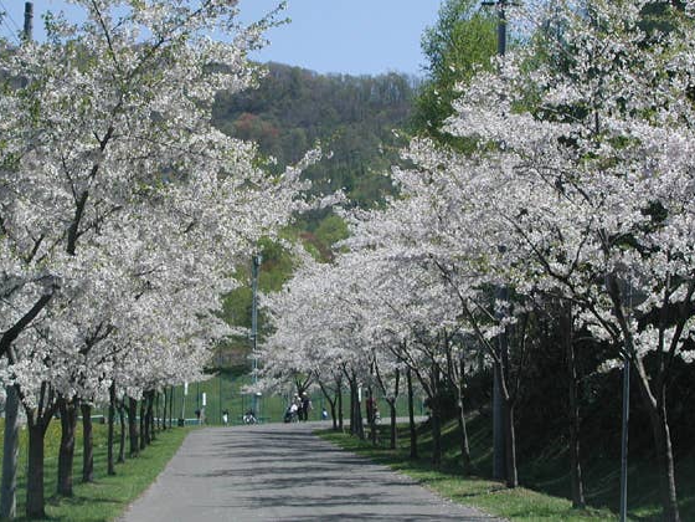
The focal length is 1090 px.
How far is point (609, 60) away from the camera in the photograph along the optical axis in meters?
12.3

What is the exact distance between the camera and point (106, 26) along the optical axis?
11.8m

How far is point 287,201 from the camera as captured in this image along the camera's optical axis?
14.2 meters

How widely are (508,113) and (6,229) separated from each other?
643 cm

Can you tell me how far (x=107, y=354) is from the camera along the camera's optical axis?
17056 millimetres

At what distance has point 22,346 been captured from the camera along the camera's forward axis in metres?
14.1

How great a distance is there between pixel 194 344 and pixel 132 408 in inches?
99.1

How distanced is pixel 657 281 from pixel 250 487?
34.5 feet

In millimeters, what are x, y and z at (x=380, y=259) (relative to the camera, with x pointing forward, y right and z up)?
(22684, 681, 38)

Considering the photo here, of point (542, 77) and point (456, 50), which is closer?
point (542, 77)

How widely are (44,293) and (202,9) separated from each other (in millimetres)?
3507

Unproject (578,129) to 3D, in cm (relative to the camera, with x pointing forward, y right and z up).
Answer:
(1331, 281, 159)

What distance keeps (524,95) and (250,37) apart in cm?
530

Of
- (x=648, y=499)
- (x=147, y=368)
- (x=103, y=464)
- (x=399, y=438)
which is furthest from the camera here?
(x=399, y=438)

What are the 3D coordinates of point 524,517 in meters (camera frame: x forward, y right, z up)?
(15.61, 2.52, -3.65)

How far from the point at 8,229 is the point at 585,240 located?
673cm

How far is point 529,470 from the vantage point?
26458 mm

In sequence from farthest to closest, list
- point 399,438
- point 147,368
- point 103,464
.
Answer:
point 399,438, point 103,464, point 147,368

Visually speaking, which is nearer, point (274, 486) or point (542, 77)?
point (542, 77)

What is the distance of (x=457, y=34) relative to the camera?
1454 inches

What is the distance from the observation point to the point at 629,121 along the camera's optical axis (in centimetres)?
1076

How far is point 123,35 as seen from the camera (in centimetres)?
1175

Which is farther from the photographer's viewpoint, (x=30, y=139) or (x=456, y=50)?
(x=456, y=50)
